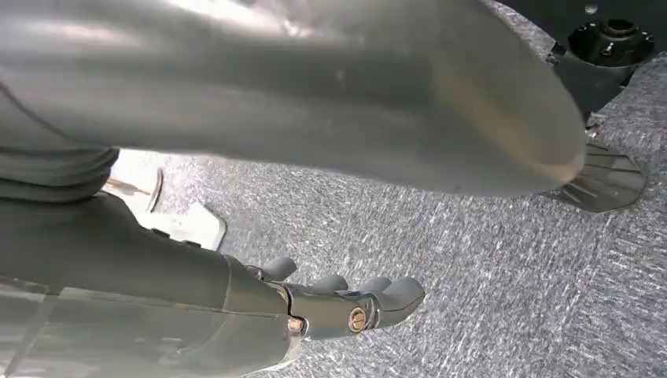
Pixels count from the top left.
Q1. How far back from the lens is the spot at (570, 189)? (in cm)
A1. 47 centimeters.

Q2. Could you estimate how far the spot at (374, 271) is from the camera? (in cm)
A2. 65 centimeters.

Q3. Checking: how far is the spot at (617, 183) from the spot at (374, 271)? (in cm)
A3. 40 centimeters.

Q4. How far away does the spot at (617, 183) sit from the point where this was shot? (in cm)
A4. 44 centimeters.

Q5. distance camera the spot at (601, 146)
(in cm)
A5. 47 centimeters.

